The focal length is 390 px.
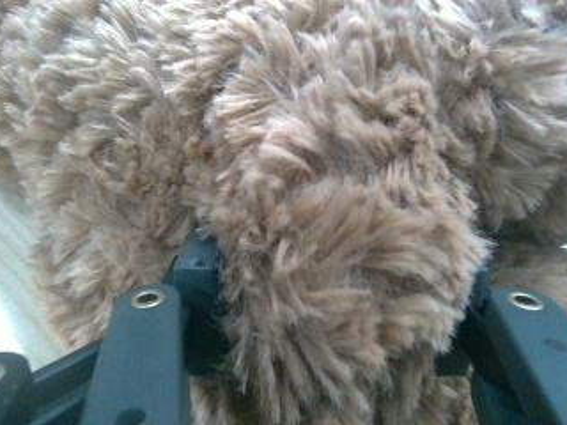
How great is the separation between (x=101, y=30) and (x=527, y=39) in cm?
9.9

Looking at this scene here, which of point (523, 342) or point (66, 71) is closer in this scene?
point (523, 342)

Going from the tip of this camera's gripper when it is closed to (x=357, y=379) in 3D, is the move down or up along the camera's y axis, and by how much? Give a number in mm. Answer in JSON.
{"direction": "down", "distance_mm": 25}

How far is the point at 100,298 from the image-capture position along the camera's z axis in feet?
0.325

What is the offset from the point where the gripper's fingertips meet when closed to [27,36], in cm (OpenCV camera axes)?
(-8.6, -6.0, 0.3)

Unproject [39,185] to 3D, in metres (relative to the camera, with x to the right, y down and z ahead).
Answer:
(-0.072, -0.008, 0.113)

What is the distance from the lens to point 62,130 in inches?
4.30

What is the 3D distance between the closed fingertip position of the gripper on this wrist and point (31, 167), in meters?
0.090

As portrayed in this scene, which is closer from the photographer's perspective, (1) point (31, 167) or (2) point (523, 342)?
(2) point (523, 342)

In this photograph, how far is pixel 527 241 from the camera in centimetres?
9.8

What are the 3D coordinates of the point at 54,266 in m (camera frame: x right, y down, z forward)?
(-0.067, 0.016, 0.111)

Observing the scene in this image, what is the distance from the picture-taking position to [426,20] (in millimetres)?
77

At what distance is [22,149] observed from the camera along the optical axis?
4.82 inches

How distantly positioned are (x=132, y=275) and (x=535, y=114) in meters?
0.098

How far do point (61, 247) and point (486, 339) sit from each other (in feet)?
0.353

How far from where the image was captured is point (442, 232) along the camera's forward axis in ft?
0.240

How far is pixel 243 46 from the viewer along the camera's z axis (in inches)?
3.31

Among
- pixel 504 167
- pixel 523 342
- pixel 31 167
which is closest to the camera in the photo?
pixel 523 342

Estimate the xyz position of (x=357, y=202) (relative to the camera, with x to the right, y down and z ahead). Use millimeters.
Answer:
(14, -2, 74)

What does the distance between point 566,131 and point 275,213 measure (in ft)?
0.202

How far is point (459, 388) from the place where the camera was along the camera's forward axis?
0.259 ft

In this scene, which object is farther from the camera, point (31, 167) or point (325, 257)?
point (31, 167)

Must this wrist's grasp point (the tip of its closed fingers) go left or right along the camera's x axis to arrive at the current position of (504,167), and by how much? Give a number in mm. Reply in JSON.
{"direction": "right", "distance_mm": 41}

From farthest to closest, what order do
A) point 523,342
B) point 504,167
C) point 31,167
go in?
point 31,167, point 504,167, point 523,342

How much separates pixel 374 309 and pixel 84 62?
95 mm

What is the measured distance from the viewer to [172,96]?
0.292 ft
